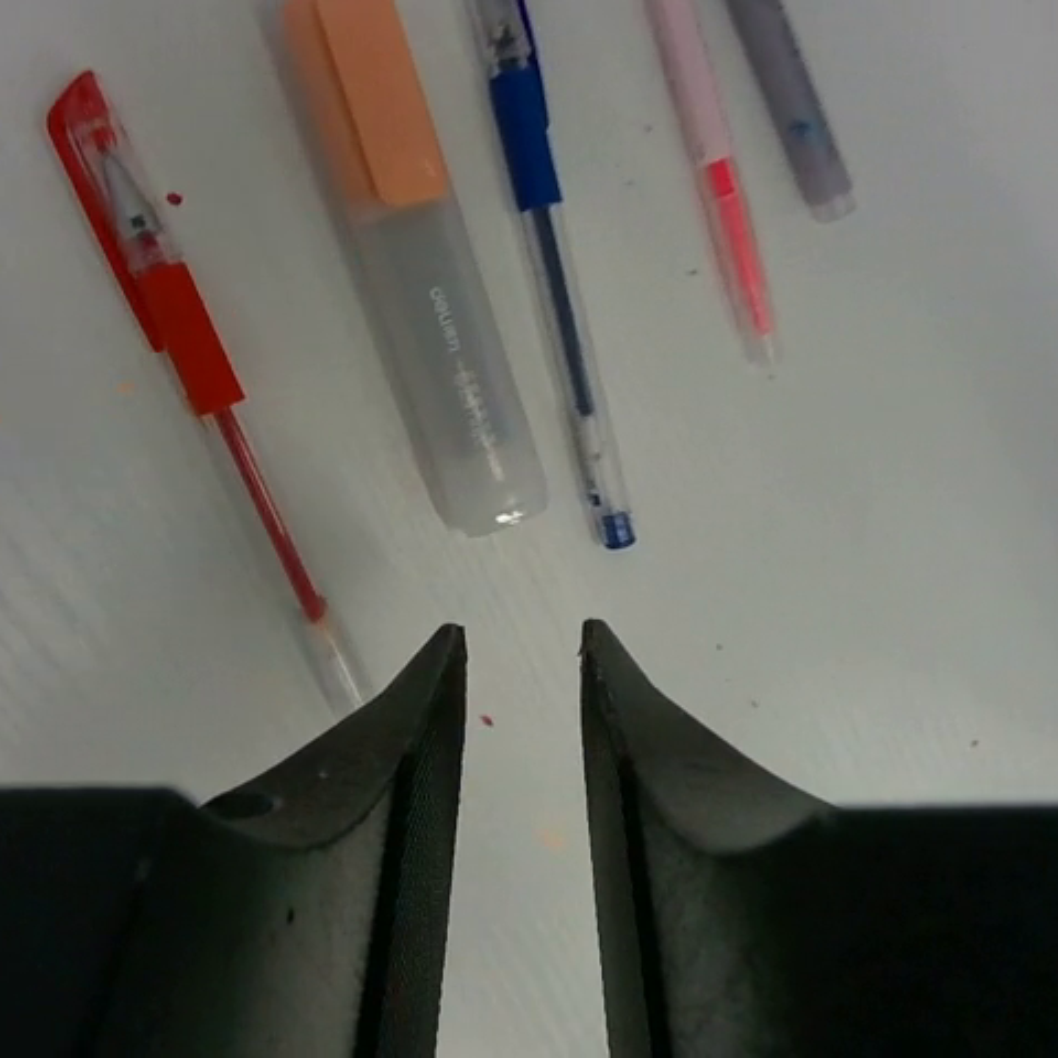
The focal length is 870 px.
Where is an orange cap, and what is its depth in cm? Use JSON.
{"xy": [349, 45], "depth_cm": 16.8}
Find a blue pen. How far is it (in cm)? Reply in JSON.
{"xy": [510, 98], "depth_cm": 19.3}
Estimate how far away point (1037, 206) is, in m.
0.268
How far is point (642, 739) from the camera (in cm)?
9.3
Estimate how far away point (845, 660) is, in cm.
26.3
